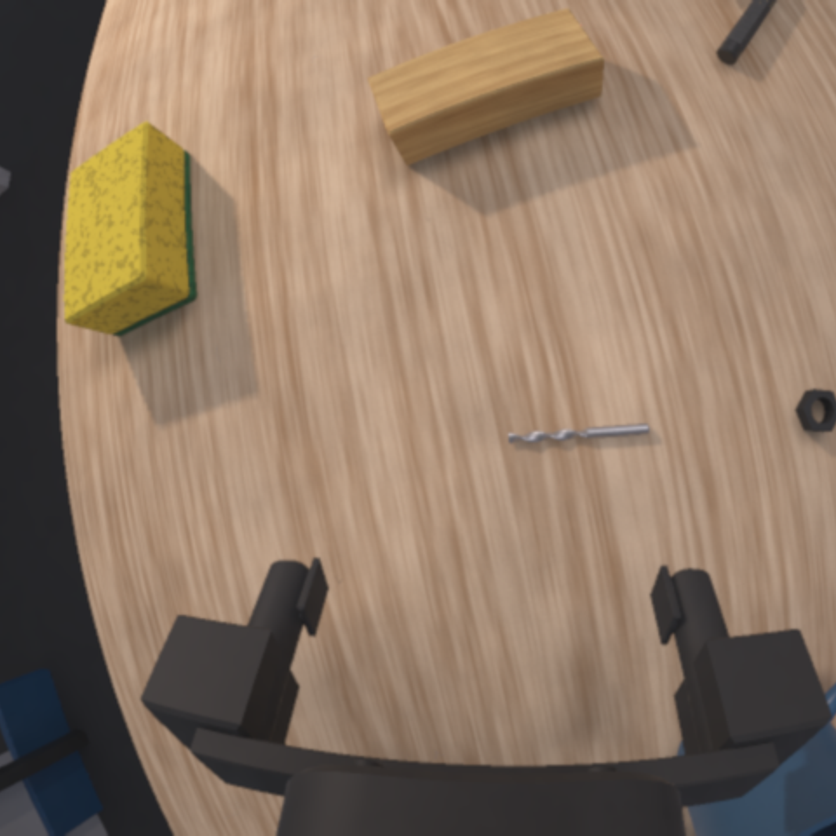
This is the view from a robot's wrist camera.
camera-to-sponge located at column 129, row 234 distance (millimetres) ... 193
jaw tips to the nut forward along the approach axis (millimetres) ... 79
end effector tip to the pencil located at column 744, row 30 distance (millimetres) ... 265
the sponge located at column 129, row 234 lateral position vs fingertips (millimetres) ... 162 to the left
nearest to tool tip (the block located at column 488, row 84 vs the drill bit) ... drill bit
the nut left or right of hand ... right
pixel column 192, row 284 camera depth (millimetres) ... 226
